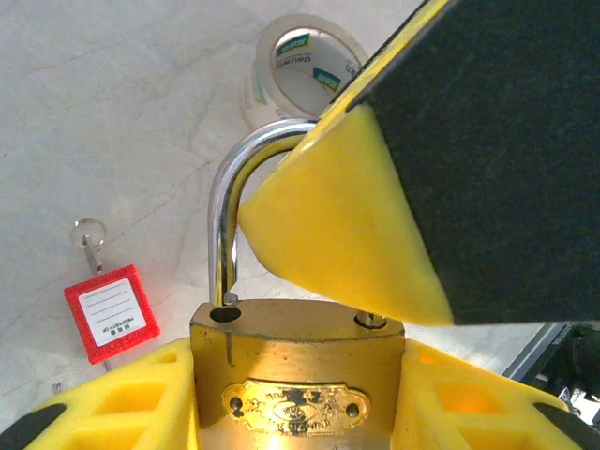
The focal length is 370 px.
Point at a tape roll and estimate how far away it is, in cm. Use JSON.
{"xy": [309, 58], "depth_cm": 31.2}
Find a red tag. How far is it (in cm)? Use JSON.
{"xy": [109, 305], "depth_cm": 20.6}
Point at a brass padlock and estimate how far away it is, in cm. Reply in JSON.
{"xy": [296, 374], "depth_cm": 7.4}
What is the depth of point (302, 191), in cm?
5.4
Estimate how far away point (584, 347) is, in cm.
34.1
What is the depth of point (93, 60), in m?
0.259
